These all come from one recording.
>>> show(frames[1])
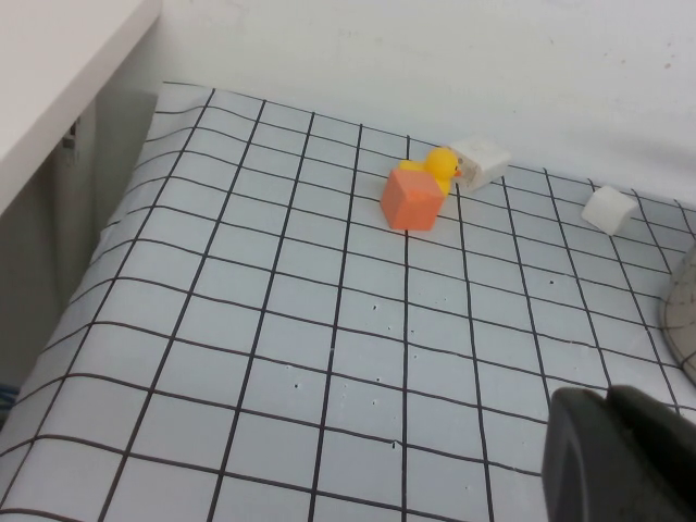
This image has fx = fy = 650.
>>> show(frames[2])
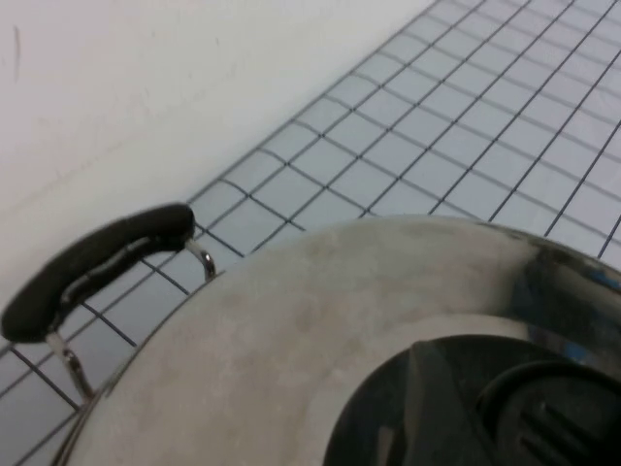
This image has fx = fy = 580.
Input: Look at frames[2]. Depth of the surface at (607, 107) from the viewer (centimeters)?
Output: 61.8
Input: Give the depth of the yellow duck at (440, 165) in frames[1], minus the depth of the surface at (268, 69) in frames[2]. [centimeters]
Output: 11.3
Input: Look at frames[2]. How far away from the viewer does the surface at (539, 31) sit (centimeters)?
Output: 72.3
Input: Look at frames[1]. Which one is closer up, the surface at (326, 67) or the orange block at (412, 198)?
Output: orange block at (412, 198)
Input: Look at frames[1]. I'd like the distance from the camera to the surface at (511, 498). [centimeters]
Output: 37.4
